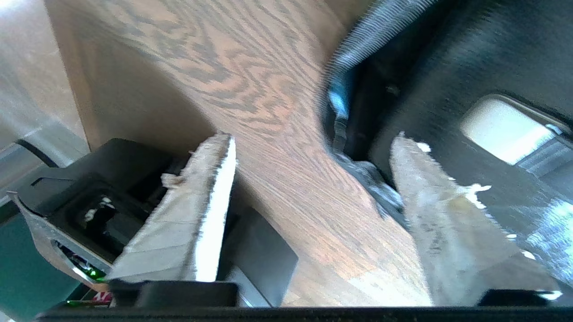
Quick one: the spot at (26,162) or the spot at (501,31), which is farther out from the camera?
Answer:
The spot at (26,162)
So how much further back is the spot at (241,180) than the spot at (479,83), then? No need to be exact.
Answer:
0.43 m
What is the range offset of the spot at (333,228) behind the spot at (489,41)? No need to be exact.
Answer:
0.41 m
